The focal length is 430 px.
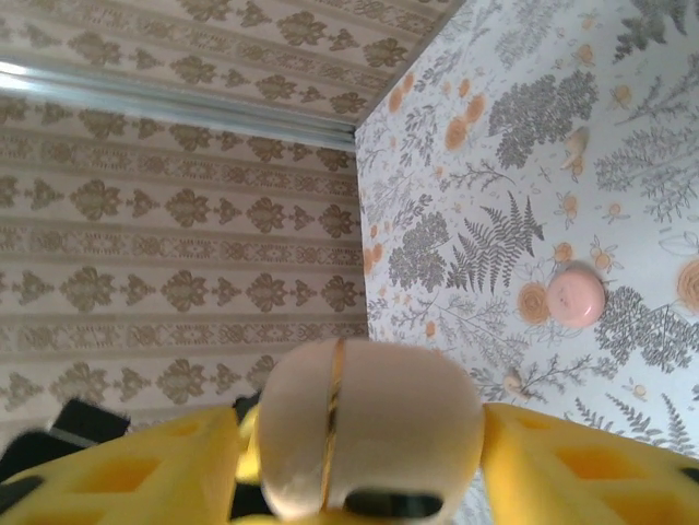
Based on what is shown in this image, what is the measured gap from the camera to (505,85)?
45.8 centimetres

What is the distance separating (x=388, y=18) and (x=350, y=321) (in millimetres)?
501

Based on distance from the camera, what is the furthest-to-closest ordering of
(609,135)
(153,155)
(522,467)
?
(153,155), (609,135), (522,467)

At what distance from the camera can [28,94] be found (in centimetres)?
66.0

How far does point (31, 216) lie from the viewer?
0.625 m

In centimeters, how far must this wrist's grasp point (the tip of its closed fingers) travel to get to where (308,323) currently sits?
68.2

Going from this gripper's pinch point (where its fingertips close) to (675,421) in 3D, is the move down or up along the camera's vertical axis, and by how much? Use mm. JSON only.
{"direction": "down", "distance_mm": 76}

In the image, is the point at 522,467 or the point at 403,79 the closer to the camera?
the point at 522,467

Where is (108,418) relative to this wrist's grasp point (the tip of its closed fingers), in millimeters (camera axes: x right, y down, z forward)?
(-89, 21, 59)

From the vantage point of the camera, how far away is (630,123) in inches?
13.10

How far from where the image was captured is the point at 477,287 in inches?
19.06

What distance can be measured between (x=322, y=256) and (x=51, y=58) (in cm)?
52.7

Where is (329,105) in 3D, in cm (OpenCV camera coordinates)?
(-4.4, -29.5, 80.5)

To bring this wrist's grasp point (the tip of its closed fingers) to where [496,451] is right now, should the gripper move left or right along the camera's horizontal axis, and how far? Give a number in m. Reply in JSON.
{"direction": "right", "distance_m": 0.027}

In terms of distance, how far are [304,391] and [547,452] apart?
1.74 inches

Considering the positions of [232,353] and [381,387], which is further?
[232,353]

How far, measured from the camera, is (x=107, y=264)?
653mm

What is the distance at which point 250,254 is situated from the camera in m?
0.751

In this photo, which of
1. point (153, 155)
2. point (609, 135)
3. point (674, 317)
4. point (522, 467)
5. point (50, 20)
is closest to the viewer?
point (522, 467)

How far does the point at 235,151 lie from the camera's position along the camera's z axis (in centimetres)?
78.2

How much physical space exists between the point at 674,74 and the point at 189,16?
0.572m

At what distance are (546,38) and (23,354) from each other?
751 millimetres

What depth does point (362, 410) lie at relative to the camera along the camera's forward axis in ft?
0.266

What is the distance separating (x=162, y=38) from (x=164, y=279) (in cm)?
36.1

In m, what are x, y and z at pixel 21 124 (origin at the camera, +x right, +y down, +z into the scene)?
(-0.508, -0.211, 0.646)

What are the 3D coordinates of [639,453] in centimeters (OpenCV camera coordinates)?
(4.6, 3.0, 6.7)

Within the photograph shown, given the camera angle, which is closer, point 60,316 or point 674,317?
point 674,317
